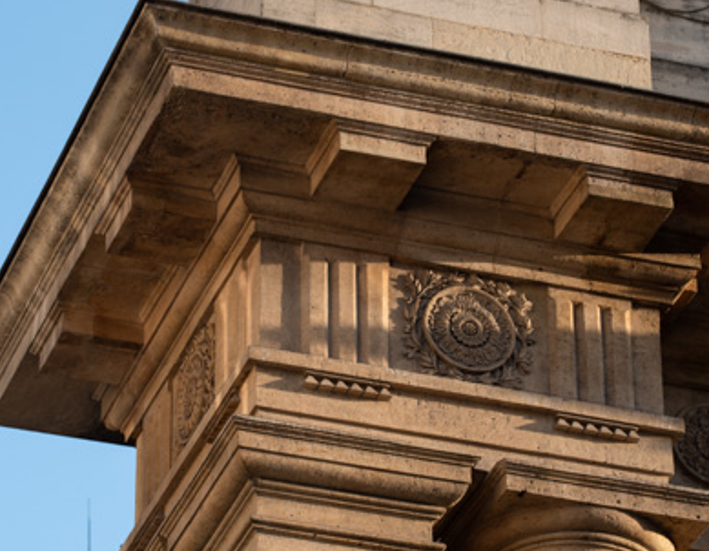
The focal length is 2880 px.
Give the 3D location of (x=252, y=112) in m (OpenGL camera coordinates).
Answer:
(-0.68, 1.09, -19.28)

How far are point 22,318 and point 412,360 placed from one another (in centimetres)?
384

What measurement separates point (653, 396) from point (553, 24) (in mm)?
2842

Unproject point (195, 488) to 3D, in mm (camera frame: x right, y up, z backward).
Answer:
(-1074, -1439, -19542)

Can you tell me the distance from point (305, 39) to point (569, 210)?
7.48 feet

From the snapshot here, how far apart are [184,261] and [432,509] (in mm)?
2902

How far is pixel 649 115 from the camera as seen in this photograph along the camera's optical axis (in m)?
19.8

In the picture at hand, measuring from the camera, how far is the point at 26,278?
71.5 ft

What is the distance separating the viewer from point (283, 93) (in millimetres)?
19225

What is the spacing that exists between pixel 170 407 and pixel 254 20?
3.57m

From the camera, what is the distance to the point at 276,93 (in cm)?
1921

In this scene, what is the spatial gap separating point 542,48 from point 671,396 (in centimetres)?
282

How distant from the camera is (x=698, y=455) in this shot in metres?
21.2

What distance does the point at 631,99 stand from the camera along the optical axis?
19764 millimetres

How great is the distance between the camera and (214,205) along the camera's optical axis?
20.2 m

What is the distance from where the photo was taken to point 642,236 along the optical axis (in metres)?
20.2

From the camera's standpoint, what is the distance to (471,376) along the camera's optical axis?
19.7 meters

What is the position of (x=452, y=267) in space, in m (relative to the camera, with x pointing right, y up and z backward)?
(0.69, 0.06, -20.08)
